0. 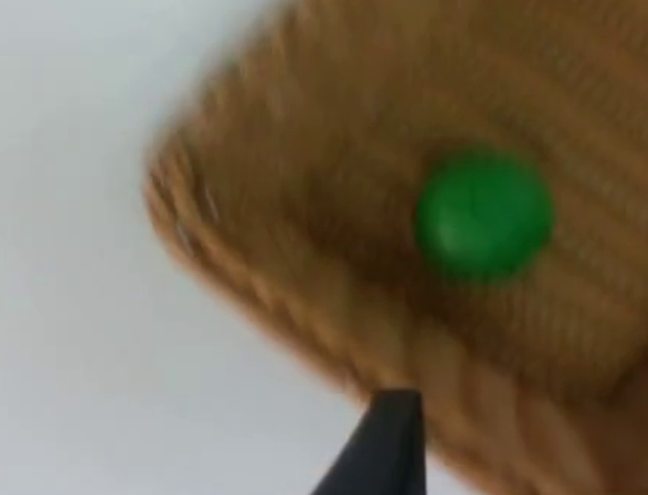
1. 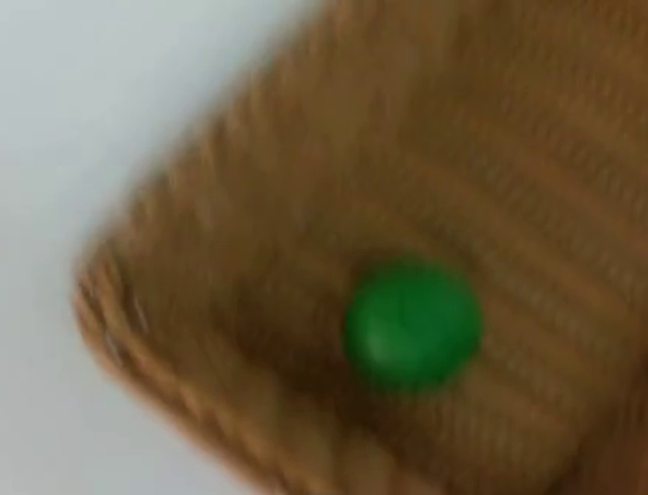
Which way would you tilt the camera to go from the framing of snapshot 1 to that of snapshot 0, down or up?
down
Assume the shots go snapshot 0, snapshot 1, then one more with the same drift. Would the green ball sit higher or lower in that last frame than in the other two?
lower
